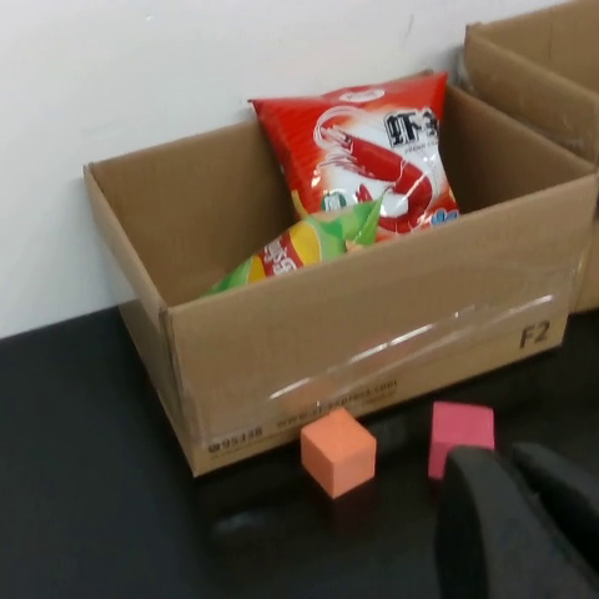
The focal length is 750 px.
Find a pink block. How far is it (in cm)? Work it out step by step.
Position in the image: (458, 423)
Opposite edges: (432, 439), (494, 444)
Apparent span = sqrt((494 - 432)^2 + (444 - 439)^2) = 62 px
Physical span: about 4.1 cm
Depth = focal length * physical span / apparent span = 750 * 4.1 / 62 = 49.6 cm
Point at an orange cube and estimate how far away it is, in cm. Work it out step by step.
Position in the image: (338, 449)
Opposite edges: (321, 419), (358, 485)
Apparent span = sqrt((358 - 321)^2 + (485 - 419)^2) = 76 px
Physical span: about 5.0 cm
Depth = focal length * physical span / apparent span = 750 * 5.0 / 76 = 49.3 cm
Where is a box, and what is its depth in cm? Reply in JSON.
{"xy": [363, 331], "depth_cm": 49.8}
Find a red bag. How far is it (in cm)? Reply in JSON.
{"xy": [350, 144], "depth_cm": 60.2}
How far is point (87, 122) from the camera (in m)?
0.602
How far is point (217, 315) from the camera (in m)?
0.444
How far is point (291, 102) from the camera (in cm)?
61.6
